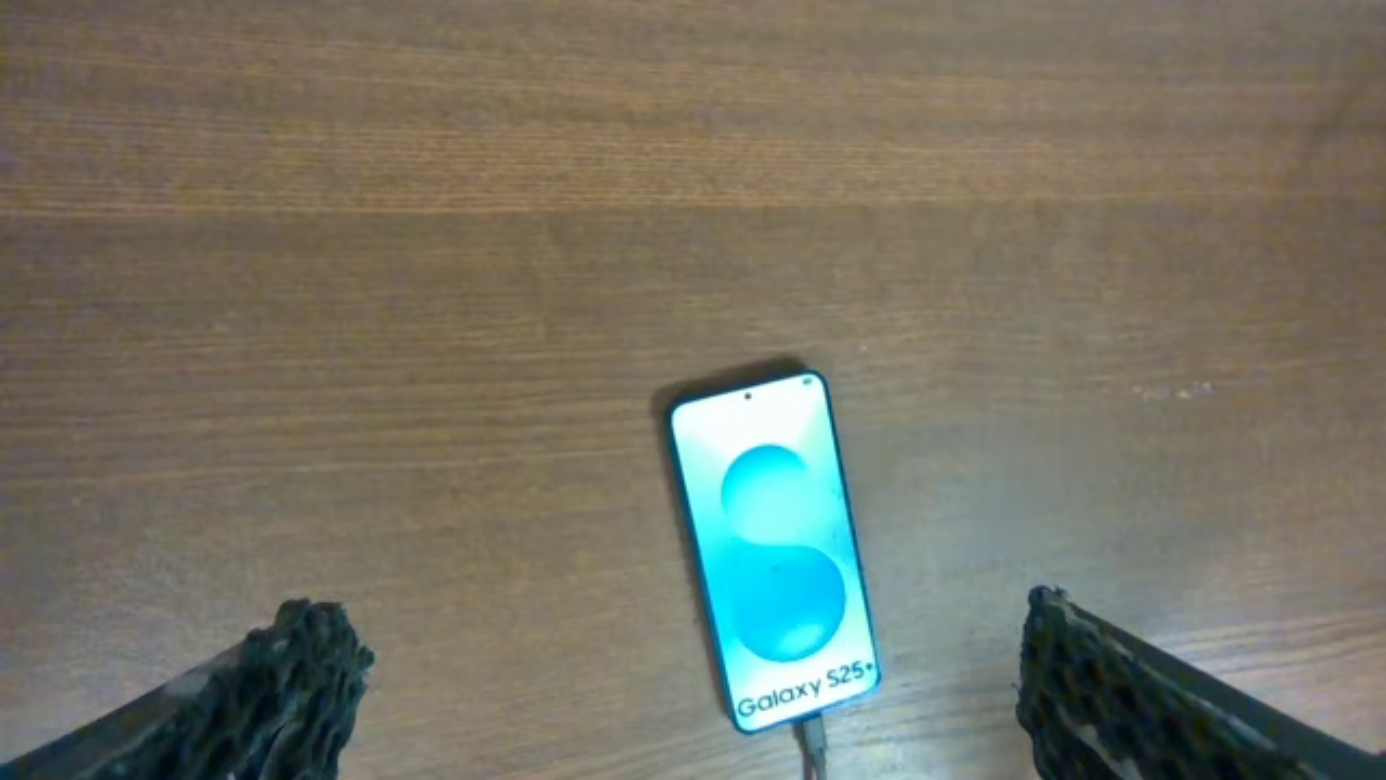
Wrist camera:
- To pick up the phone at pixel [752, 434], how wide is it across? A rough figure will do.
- The phone at pixel [752, 434] is approximately 7 centimetres in width.
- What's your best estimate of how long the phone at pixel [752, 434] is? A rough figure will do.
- The true length of the phone at pixel [752, 434], not its pixel size, is 15 centimetres.
